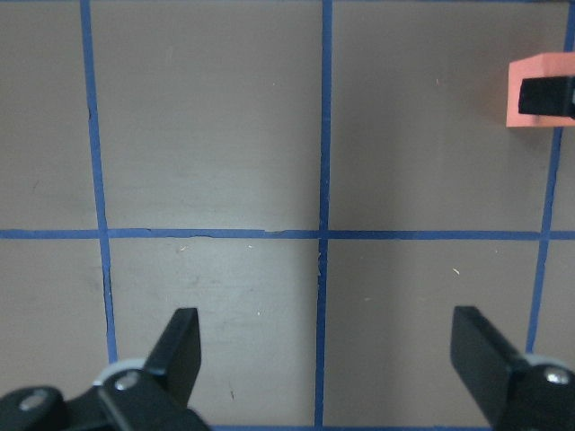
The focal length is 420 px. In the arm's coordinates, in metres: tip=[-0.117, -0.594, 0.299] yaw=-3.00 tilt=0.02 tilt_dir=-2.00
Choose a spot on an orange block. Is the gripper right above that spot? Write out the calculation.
Orange block: pixel (545, 65)
Spot straight below the gripper: (308, 199)
Offset right in the image ≈ 0.208 m
Offset up in the image ≈ 0.124 m
Image right, in the arm's axes = (cos(yaw), sin(yaw)) = (cos(-3.00), sin(-3.00)) = (-0.990, -0.141)
Image up, in the arm's axes = (-sin(yaw), cos(yaw)) = (0.141, -0.990)
Move = offset right × image right + offset up × image up = 0.208 × (-0.990, -0.141) + 0.124 × (0.141, -0.990) = (-0.188, -0.152) m
New position = tip + move = (-0.117, -0.594) + (-0.188, -0.152) = (-0.305, -0.746) m
Distance to move = √((-0.188)² + (-0.152)²) = 0.242 m
Lined up (within 0.02 m)? 0.242 ≥ 0.02, so no
